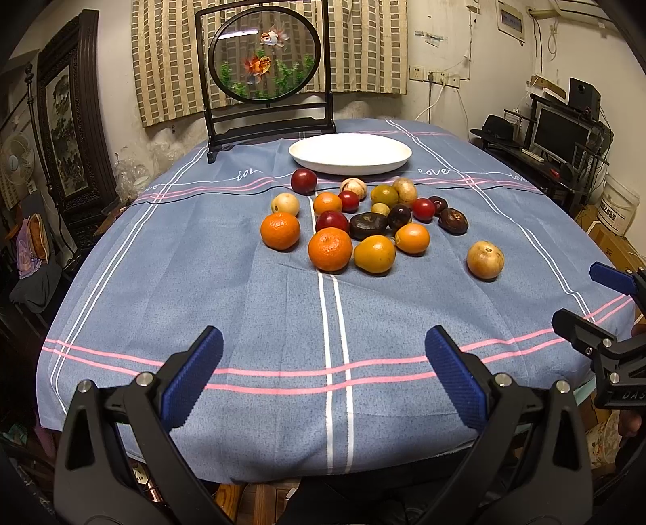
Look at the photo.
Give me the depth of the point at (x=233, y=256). ~11.1 inches.
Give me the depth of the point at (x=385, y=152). ~20.7 inches.
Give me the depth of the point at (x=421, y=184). ~15.8 inches.
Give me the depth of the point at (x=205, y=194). ~15.9 inches.
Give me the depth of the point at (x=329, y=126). ~25.2 inches.
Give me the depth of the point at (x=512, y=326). ~6.7 inches.
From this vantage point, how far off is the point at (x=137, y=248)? ~11.9 inches.
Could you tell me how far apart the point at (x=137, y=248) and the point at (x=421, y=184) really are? ~18.9 inches.
